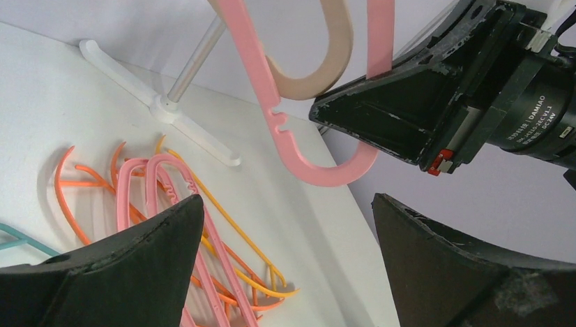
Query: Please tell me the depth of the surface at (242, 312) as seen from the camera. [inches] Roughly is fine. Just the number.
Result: 18
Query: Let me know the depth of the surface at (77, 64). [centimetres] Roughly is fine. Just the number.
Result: 55
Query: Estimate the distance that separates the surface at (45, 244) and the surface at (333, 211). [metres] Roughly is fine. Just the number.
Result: 0.63
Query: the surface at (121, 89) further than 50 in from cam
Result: no
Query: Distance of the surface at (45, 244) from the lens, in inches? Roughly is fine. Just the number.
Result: 14
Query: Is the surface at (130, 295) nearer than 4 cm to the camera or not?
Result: no
